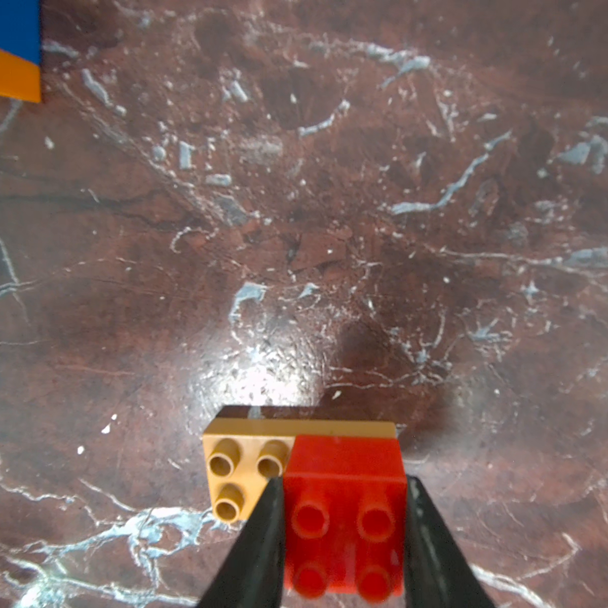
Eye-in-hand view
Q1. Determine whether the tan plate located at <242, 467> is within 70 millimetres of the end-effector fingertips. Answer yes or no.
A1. yes

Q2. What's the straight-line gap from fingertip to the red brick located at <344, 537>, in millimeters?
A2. 11

